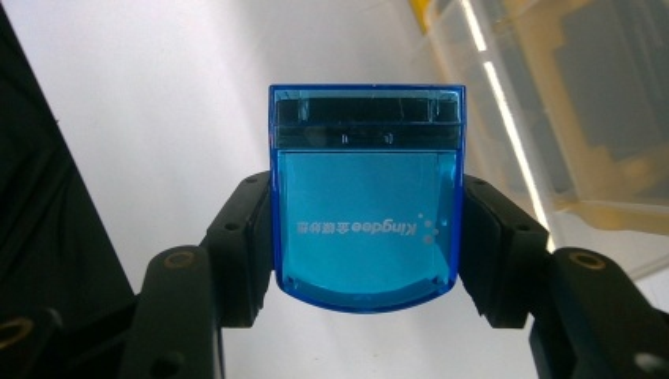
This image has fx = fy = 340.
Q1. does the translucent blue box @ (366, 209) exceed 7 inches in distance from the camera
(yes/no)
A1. No.

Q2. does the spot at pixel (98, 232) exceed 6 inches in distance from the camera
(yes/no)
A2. Yes.

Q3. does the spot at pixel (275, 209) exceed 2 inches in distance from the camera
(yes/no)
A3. Yes.

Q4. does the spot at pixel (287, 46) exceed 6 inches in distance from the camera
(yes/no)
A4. Yes.

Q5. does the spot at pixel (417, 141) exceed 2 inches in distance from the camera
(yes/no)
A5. Yes.

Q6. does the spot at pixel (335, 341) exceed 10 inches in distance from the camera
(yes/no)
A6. Yes.

